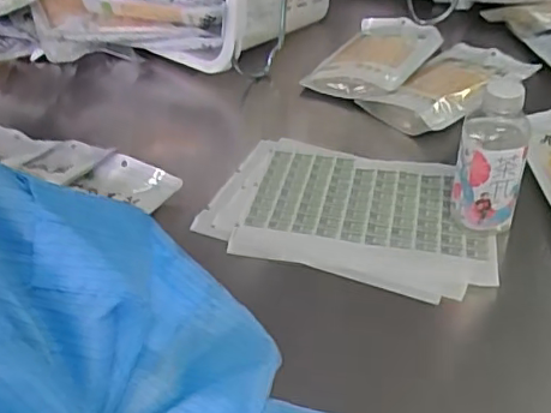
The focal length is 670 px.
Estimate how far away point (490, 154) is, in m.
0.693
